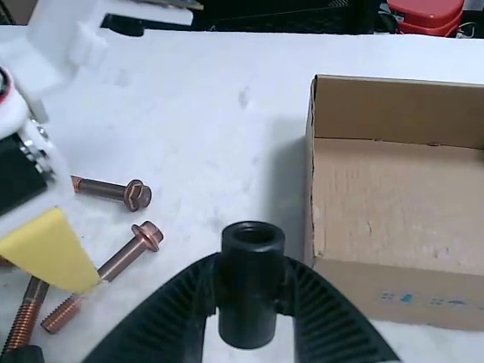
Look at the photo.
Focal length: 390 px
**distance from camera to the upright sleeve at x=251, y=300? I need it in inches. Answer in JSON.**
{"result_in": 4.7}

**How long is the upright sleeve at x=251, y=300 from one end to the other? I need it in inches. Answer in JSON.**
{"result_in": 1.6}

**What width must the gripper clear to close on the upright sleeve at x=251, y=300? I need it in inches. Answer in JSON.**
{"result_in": 0.9}

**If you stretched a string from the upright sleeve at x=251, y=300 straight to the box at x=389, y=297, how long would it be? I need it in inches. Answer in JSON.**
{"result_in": 3.3}

